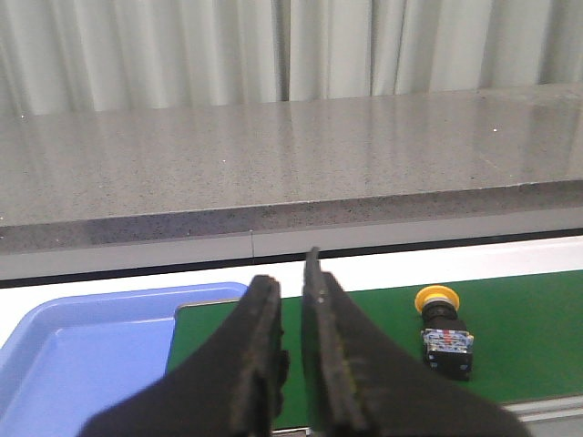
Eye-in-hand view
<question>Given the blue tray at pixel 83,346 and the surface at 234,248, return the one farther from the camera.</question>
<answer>surface at 234,248</answer>
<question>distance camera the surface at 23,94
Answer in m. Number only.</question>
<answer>1.025</answer>
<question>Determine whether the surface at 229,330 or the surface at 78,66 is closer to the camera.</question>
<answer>surface at 229,330</answer>
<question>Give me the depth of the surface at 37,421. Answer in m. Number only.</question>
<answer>0.066</answer>
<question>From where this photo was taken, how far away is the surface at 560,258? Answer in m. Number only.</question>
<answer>0.615</answer>
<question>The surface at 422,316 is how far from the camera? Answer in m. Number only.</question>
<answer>0.414</answer>
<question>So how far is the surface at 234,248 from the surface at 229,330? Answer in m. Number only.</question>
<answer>0.531</answer>
